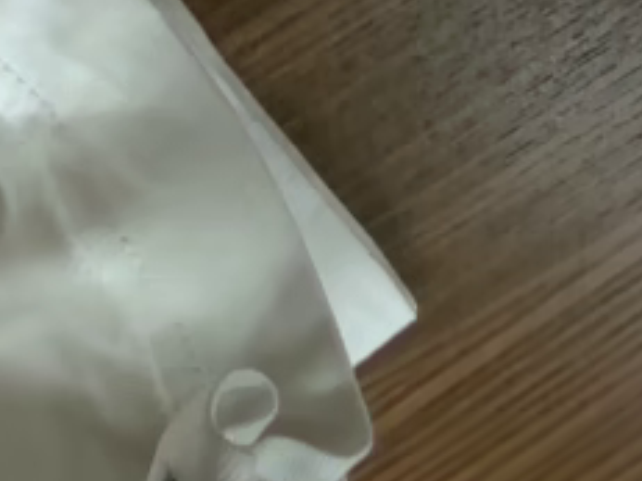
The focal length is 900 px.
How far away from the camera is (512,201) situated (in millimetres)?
177

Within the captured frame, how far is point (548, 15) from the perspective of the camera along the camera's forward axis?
0.16 metres

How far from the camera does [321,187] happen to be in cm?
15.2

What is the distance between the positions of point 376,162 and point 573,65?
0.132ft

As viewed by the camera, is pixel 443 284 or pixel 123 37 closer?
pixel 123 37

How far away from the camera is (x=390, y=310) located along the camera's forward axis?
17.7 centimetres

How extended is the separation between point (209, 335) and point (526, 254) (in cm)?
6.7

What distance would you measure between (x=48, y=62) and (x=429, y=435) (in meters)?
0.12

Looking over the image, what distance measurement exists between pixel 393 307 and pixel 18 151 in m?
0.08

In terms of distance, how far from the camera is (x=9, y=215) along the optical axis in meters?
0.14

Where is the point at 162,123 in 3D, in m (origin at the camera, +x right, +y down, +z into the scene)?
(-0.025, -0.018, 0.138)

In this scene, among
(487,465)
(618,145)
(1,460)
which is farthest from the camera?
(487,465)

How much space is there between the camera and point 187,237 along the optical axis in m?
0.15

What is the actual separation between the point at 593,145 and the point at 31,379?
11.2 centimetres

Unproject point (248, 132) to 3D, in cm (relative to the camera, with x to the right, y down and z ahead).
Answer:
(-1.2, -1.8, 14.7)

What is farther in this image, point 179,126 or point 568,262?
point 568,262

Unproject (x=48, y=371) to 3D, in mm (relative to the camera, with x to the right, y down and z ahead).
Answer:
(-47, 22, 152)

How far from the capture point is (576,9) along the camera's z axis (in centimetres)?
16.2

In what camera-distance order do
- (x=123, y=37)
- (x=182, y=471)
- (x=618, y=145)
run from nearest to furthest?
(x=182, y=471) → (x=123, y=37) → (x=618, y=145)

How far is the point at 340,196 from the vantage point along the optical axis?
0.538 ft

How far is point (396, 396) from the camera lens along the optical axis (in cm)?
19.0

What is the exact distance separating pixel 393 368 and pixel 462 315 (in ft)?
0.06

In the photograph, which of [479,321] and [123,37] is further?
[479,321]
